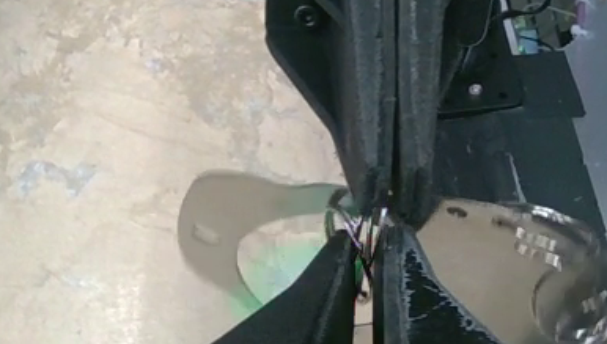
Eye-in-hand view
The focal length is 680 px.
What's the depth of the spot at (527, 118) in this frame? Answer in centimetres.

47.4 centimetres

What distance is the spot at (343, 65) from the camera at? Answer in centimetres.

13.4 centimetres

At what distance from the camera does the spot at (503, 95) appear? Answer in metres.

0.486 metres

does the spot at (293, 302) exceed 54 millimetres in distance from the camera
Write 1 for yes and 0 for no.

1

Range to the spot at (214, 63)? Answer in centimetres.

56.0 centimetres

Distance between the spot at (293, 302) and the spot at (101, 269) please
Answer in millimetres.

394 millimetres

